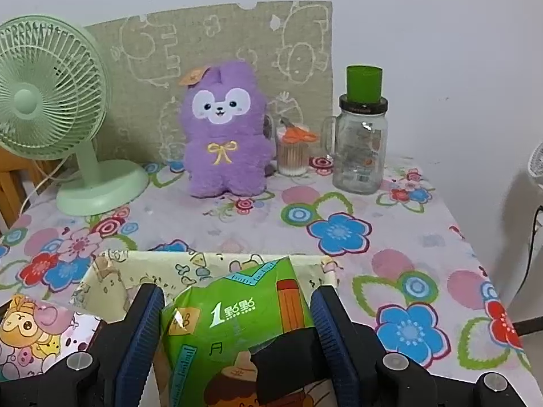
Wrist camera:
[request] 5cm wide hole, the purple plush located at (x=222, y=116) pass or not
Write 1 for yes and 0 for no.
[reply] 0
